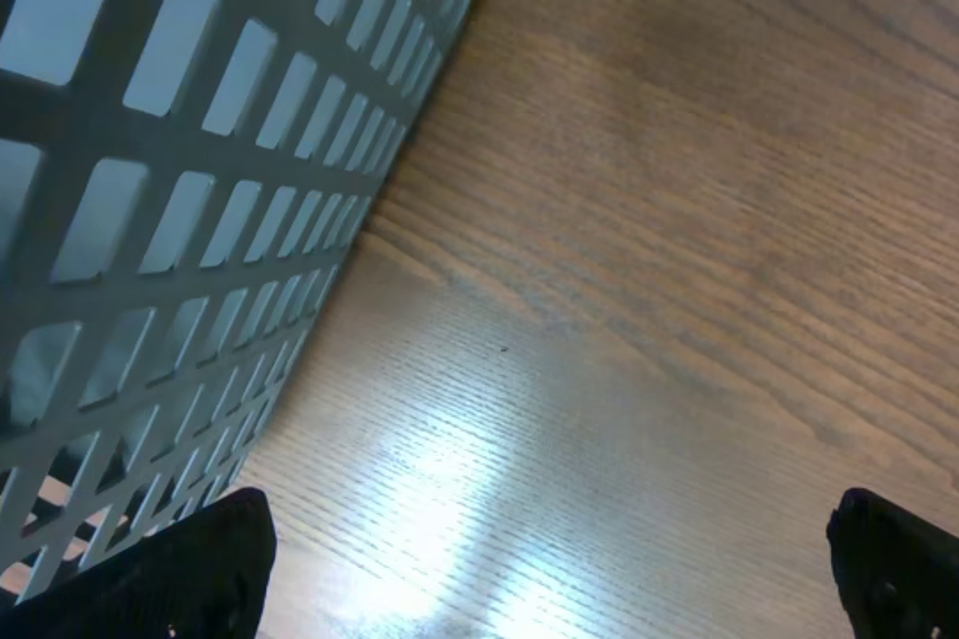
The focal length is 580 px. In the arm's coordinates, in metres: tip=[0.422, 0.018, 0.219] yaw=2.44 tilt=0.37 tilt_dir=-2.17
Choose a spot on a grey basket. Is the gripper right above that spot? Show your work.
Grey basket: at (192, 123)
Going straight down, the gripper lands at: (560, 345)
Gap right in the picture ≈ -0.076 m
Gap up in the picture ≈ 0.072 m
Picture right, in the arm's axes = (cos(yaw), sin(yaw)) = (cos(2.44), sin(2.44)) = (-0.764, 0.645)
Picture up, in the arm's axes = (-sin(yaw), cos(yaw)) = (-0.645, -0.764)
Move = gap right · picture right + gap up · picture up = -0.076 · (-0.764, 0.645) + 0.072 · (-0.645, -0.764) = (0.012, -0.104) m
New position = tip + move = (0.422, 0.018) + (0.012, -0.104) = (0.434, -0.086) m
Length of the move = √(0.012² + (-0.104)²) = 0.105 m
Lined up (within 0.02 m)? 0.105 ≥ 0.02, so no
